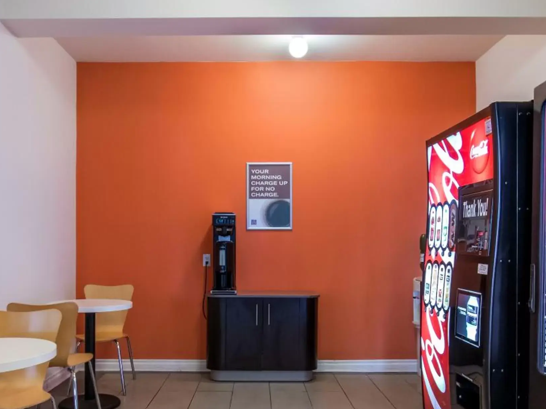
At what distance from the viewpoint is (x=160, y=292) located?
5.22 m

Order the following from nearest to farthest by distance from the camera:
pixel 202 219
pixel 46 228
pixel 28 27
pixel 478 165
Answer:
pixel 478 165 → pixel 28 27 → pixel 46 228 → pixel 202 219

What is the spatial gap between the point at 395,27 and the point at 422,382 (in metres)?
2.51

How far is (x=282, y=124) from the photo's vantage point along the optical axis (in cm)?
537

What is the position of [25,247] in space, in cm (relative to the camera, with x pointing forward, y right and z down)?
(402, -197, 34)

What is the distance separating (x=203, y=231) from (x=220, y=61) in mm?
1750

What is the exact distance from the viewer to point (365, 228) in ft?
17.5

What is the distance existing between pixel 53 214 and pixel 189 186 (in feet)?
4.40

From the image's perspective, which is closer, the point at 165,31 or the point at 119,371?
the point at 165,31

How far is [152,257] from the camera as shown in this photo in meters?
5.24

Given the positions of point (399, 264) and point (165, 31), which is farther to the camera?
point (399, 264)

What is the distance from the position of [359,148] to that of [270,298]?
5.88ft

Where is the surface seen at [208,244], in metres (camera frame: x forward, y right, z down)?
(5.26, -0.66, 0.42)

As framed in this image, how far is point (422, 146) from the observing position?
17.8 feet

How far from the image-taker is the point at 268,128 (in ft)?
17.6

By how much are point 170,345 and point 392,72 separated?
3.60 m

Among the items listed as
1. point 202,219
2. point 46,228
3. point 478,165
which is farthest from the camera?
point 202,219

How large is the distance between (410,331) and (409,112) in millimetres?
2237

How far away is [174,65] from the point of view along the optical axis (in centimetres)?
536

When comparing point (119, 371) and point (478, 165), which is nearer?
point (478, 165)

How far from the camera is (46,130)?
14.8 feet

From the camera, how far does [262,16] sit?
3.59 metres

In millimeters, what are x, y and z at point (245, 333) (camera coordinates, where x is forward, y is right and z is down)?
(4837, -263, 1229)
